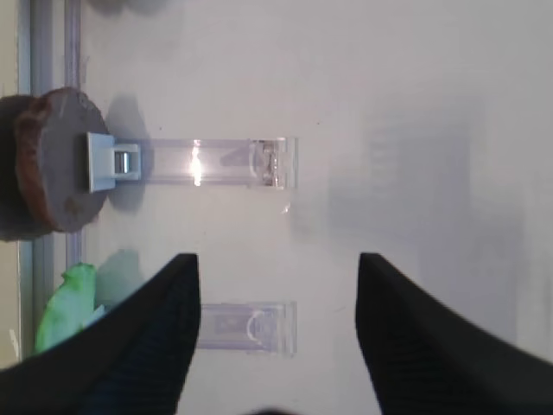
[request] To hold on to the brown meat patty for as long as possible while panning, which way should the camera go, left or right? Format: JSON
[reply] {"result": "left"}
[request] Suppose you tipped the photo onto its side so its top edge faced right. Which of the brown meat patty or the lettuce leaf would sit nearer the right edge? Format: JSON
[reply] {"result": "the brown meat patty"}
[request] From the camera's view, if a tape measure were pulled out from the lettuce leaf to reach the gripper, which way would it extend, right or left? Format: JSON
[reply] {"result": "right"}
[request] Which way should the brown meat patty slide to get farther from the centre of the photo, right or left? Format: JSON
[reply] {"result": "left"}
